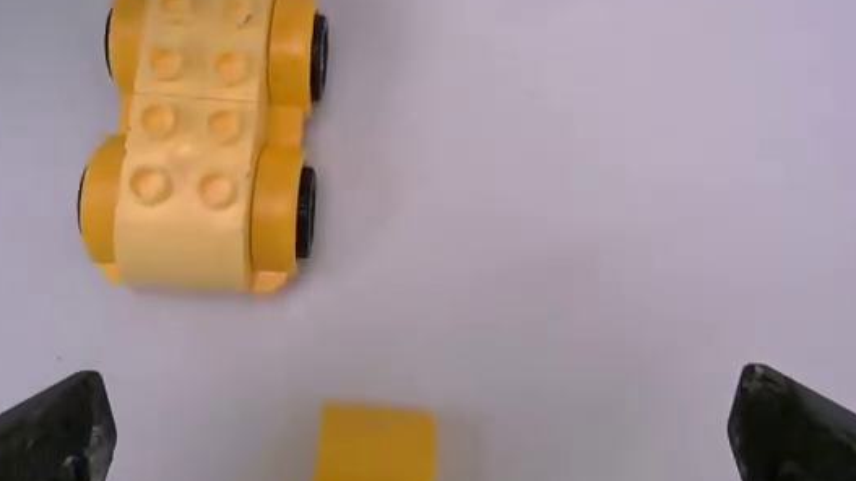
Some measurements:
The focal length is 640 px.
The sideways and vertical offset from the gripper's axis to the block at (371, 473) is 1.3 centimeters left and 6.8 centimeters down.
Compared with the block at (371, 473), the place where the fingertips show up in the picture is higher.
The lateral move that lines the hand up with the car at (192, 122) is 5.9 centimeters left.
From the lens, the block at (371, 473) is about 16.3 centimeters away.
